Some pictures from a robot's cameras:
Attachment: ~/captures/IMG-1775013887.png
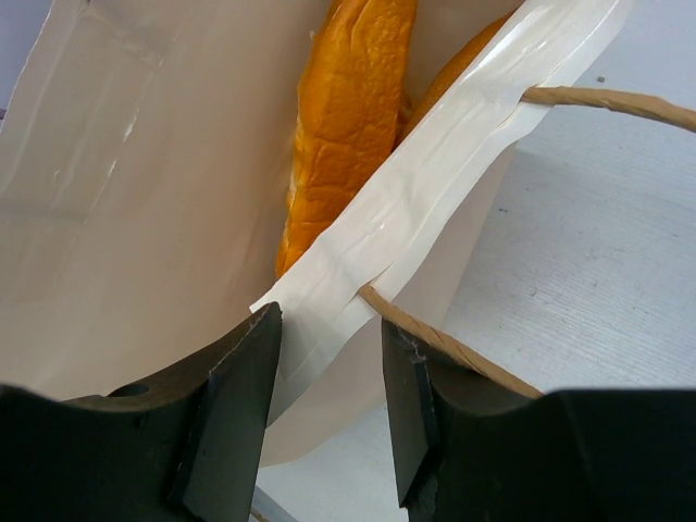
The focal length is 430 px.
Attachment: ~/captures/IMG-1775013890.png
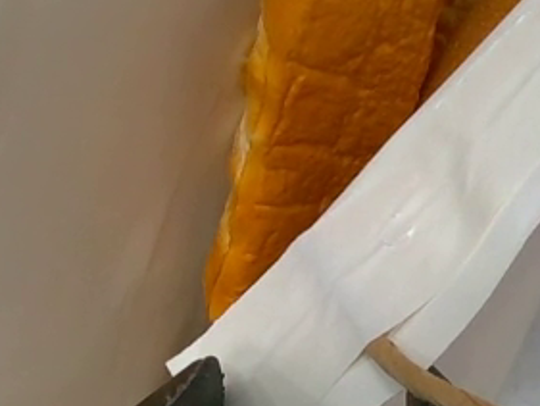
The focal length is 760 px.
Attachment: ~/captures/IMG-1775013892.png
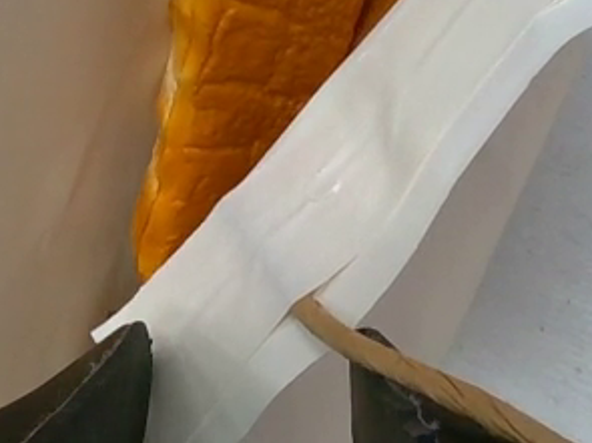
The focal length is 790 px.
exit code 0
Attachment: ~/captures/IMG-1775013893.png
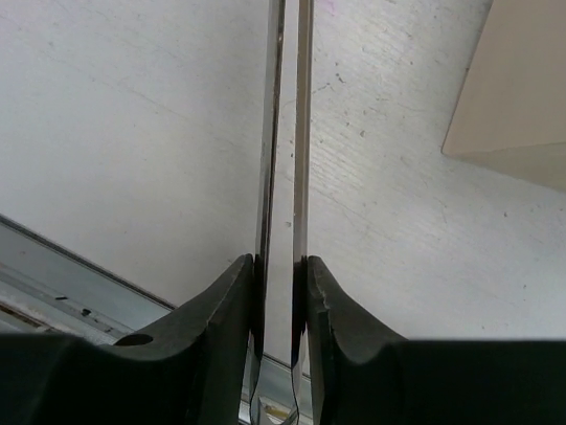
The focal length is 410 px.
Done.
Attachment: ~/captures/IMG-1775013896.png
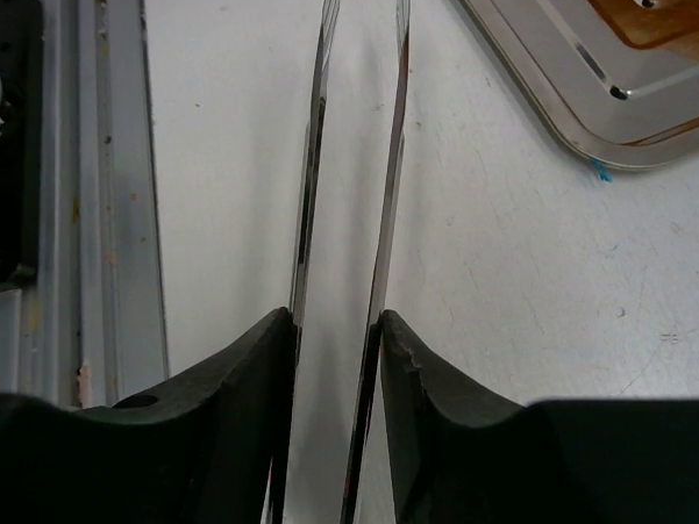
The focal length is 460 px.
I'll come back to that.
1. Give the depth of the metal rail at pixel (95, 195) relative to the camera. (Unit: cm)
approx. 24.9 centimeters
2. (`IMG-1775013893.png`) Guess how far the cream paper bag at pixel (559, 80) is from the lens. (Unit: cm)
approx. 15.0 centimeters
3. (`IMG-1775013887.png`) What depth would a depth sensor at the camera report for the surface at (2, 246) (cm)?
approx. 15.8 centimeters
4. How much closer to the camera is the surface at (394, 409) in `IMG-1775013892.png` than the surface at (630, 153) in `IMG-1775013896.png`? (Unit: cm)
10.1 centimeters
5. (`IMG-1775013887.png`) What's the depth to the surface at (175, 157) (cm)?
approx. 22.0 centimeters
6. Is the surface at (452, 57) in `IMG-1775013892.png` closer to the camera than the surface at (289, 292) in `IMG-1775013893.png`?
yes
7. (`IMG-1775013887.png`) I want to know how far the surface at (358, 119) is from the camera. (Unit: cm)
approx. 26.5 centimeters
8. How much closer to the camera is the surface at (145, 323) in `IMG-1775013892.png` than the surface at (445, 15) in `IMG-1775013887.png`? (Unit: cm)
11.2 centimeters
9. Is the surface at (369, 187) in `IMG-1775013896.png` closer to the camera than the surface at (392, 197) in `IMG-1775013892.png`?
no
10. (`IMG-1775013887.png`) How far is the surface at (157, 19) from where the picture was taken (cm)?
approx. 17.3 centimeters
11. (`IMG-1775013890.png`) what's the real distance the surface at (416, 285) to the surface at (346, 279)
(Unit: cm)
approx. 1.4 centimeters
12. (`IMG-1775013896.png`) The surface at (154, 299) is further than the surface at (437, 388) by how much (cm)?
approx. 13.4 centimeters
